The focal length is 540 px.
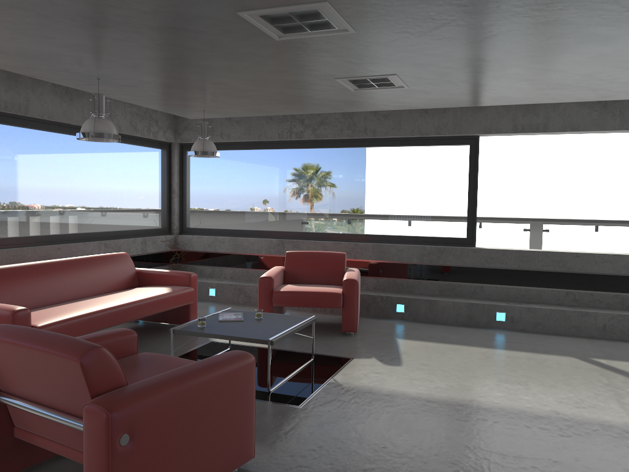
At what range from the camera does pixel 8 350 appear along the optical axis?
2.65 metres

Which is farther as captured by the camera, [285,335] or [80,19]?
[285,335]

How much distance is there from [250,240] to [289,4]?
5591mm

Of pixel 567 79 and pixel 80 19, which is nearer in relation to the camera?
pixel 80 19

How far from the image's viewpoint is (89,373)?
7.85 ft

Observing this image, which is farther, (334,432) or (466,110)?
(466,110)

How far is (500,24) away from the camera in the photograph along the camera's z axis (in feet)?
11.0

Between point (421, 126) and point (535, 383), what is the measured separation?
387 cm

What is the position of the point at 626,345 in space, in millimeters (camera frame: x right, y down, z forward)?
(3473, 1222, 6069)

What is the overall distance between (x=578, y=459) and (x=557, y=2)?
267cm

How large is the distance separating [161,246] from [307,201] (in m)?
2.42

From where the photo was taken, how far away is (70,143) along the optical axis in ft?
22.8

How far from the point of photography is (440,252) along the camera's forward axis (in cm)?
740

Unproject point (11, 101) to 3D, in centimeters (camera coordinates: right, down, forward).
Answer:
(-331, -147, 596)

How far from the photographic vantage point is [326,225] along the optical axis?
815 centimetres

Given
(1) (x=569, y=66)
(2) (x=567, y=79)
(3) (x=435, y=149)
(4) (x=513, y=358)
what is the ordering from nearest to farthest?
(1) (x=569, y=66) < (2) (x=567, y=79) < (4) (x=513, y=358) < (3) (x=435, y=149)

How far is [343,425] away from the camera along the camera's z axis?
3764 mm

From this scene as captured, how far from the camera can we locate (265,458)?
129 inches

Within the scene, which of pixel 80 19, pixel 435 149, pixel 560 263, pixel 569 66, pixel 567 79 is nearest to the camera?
pixel 80 19

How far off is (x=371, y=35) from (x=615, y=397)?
3432 millimetres

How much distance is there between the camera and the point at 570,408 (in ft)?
13.6

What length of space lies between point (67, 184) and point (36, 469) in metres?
4.61

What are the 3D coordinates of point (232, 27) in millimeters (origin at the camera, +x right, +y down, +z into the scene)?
(-525, -1331, 3488)
